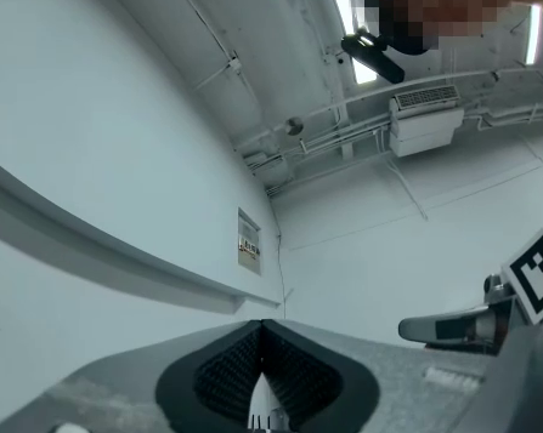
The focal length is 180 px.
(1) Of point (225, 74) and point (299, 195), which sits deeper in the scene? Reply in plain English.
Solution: Farther: point (299, 195)
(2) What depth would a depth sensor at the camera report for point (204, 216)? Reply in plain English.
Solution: Its depth is about 4 feet.
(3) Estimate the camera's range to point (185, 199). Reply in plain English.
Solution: I'd estimate 3 feet.
